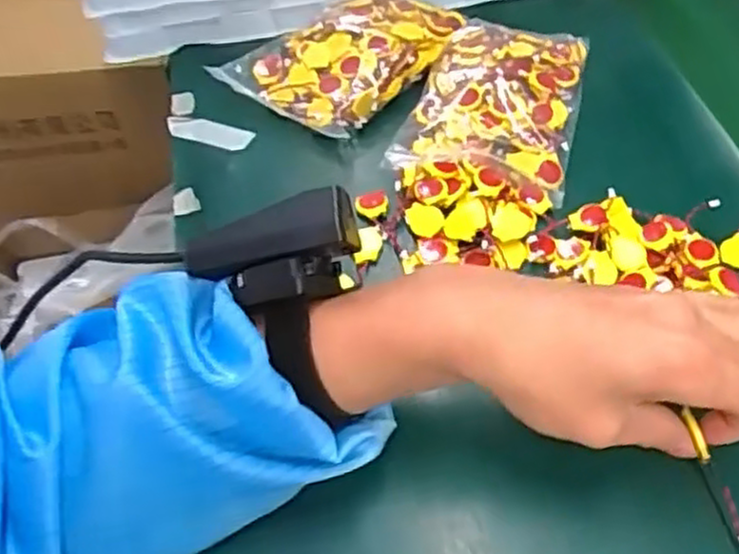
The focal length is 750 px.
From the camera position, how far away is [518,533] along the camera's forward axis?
34.3cm

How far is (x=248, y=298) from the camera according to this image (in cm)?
33.4

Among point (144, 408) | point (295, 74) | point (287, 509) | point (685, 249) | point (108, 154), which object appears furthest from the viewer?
point (108, 154)

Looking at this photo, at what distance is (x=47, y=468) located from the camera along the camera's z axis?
1.137ft

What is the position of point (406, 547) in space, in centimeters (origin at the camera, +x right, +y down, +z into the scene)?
(1.9, 11.6, 34.4)

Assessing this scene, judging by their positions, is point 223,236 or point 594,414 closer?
point 594,414

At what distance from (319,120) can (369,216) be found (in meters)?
0.086

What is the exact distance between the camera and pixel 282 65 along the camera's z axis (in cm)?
54.4

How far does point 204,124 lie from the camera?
53.7 centimetres

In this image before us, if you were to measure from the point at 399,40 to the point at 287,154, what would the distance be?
0.118 meters

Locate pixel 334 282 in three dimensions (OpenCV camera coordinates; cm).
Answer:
(-1.4, 0.1, 34.4)

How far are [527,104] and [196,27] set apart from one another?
10.47 inches

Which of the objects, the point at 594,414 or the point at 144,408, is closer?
the point at 594,414

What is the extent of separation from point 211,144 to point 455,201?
0.592ft

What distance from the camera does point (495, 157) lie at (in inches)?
18.60

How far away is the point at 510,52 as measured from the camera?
1.670 ft

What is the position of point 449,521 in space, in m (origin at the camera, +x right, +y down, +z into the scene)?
(0.038, 0.107, 0.348)

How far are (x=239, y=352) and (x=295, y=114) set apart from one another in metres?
0.240

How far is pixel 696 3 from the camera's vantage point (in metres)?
0.595

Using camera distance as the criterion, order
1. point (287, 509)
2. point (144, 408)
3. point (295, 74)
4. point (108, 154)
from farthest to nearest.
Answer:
point (108, 154)
point (295, 74)
point (287, 509)
point (144, 408)

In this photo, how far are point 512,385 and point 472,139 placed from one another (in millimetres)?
219

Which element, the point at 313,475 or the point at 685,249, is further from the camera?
the point at 685,249

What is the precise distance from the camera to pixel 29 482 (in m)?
0.348
